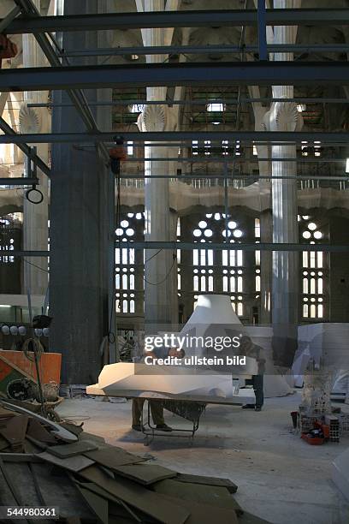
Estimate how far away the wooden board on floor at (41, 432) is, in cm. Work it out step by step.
Edges: (26, 429), (56, 440)
Real size ≈ 35.3 cm
Size in the image = √((56 − 26)² + (440 − 429)²) = 32 px
Focal length ≈ 630 px
Distance from the camera = focal length × real size / size in the image = 630 × 35.3 / 32 = 695.0 cm
